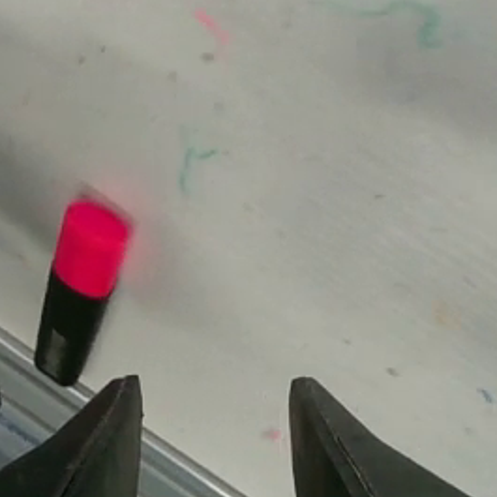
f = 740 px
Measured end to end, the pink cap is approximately 37 mm.
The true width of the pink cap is 26 mm.
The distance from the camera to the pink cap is 277 mm.
